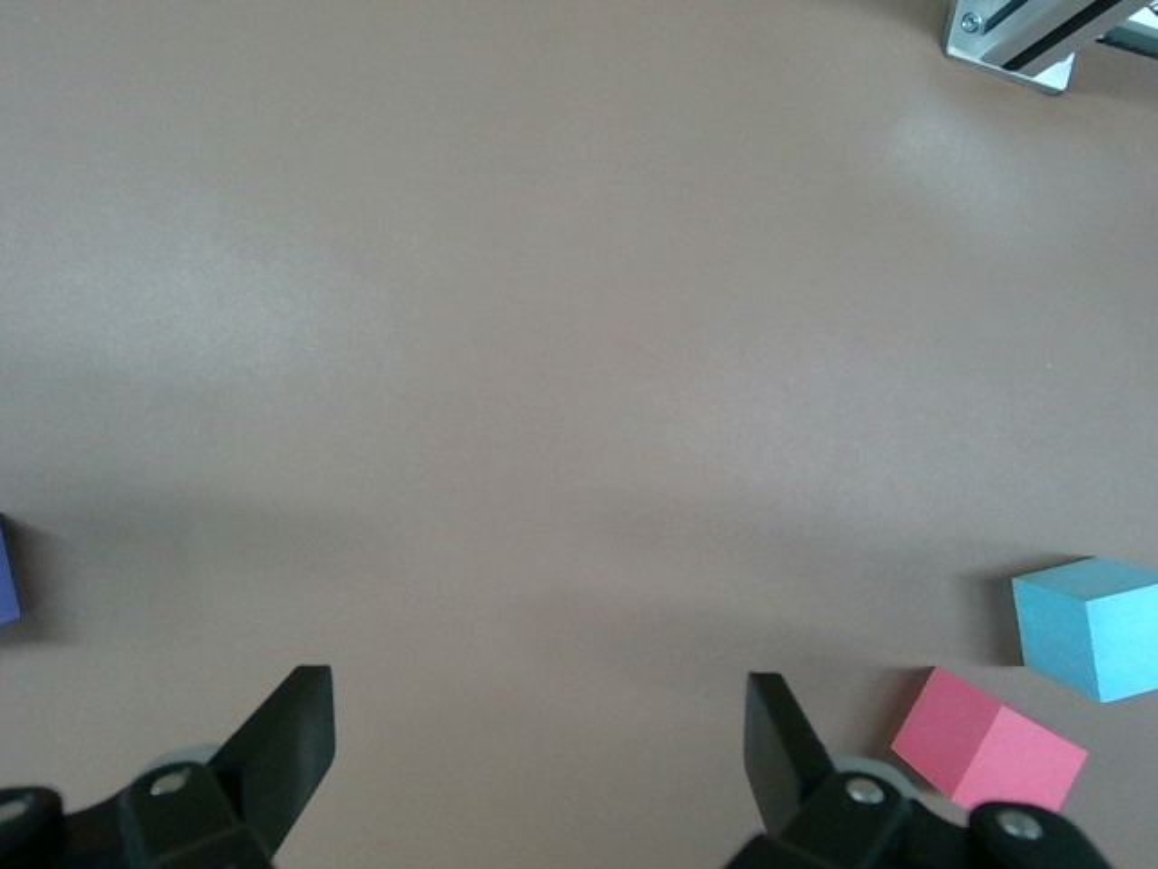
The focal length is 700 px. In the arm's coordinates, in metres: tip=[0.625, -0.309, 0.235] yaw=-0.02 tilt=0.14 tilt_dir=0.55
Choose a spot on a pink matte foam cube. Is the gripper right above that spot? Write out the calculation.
Pink matte foam cube: pixel (979, 750)
Going straight down, the gripper lands at: (518, 547)
Error right in the picture ≈ 0.244 m
Error up in the picture ≈ -0.111 m
Picture right, in the arm's axes = (cos(yaw), sin(yaw)) = (cos(-0.02), sin(-0.02)) = (1.000, -0.020)
Picture up, in the arm's axes = (-sin(yaw), cos(yaw)) = (0.020, 1.000)
Move = error right * picture right + error up * picture up = 0.244 * (1.000, -0.020) + (-0.111) * (0.020, 1.000) = (0.242, -0.116) m
Target = tip + move = (0.625, -0.309) + (0.242, -0.116) = (0.867, -0.425) m
Distance to move = sqrt(0.242^2 + (-0.116)^2) = 0.268 m
Lined up (within 0.02 m)? 0.268 >= 0.02, so no
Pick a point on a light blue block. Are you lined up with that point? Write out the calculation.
Light blue block: pixel (1088, 614)
Going straight down, the gripper lands at: (518, 547)
Error right in the picture ≈ 0.309 m
Error up in the picture ≈ -0.041 m
Picture right, in the arm's axes = (cos(yaw), sin(yaw)) = (cos(-0.02), sin(-0.02)) = (1.000, -0.020)
Picture up, in the arm's axes = (-sin(yaw), cos(yaw)) = (0.020, 1.000)
Move = error right * picture right + error up * picture up = 0.309 * (1.000, -0.020) + (-0.041) * (0.020, 1.000) = (0.308, -0.047) m
Target = tip + move = (0.625, -0.309) + (0.308, -0.047) = (0.933, -0.356) m
Distance to move = sqrt(0.308^2 + (-0.047)^2) = 0.312 m
Lined up (within 0.02 m)? 0.312 >= 0.02, so no
